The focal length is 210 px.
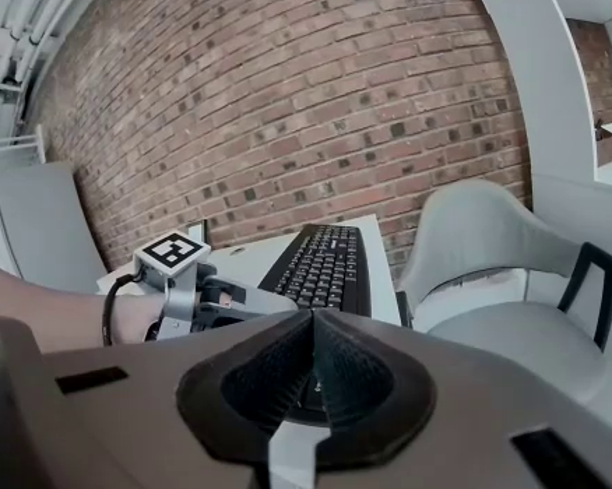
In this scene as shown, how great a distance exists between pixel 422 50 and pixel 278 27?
47.5 centimetres

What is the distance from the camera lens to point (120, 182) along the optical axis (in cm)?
86.7

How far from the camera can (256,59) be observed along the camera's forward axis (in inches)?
20.85

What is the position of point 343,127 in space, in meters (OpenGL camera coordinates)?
(0.114, 0.356, -0.578)

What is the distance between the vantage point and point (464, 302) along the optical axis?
574 mm

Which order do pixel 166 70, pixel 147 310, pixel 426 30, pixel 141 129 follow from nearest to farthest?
pixel 147 310
pixel 426 30
pixel 166 70
pixel 141 129

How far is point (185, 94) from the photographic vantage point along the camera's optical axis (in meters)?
0.623

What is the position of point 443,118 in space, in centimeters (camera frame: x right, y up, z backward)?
(42.5, 37.4, -49.9)

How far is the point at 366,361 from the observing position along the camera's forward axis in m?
0.075

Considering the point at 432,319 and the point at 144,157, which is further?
the point at 144,157

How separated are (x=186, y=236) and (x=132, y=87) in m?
1.036

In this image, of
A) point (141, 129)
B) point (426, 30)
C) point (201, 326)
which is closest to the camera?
point (201, 326)

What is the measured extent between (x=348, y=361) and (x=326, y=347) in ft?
0.058

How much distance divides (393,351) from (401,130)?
661 mm

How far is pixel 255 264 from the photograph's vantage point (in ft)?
1.960

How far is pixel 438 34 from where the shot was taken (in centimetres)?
38.4

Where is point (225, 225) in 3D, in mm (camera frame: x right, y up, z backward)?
(-321, 69, -816)

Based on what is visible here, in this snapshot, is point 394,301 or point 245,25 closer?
point 394,301

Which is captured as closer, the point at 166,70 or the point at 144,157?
the point at 166,70

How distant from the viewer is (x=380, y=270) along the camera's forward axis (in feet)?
1.152

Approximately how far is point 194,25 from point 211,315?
998 millimetres

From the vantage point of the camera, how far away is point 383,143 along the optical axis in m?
0.573

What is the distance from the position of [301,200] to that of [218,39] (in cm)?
67.6
